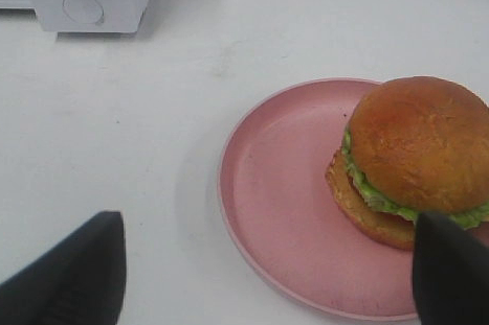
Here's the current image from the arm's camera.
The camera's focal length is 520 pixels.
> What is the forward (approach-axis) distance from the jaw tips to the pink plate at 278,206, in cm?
~24.3 cm.
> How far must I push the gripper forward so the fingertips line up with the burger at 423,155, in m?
~0.181 m.
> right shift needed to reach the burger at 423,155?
Yep.
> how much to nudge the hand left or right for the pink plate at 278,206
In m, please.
0.010 m to the right.
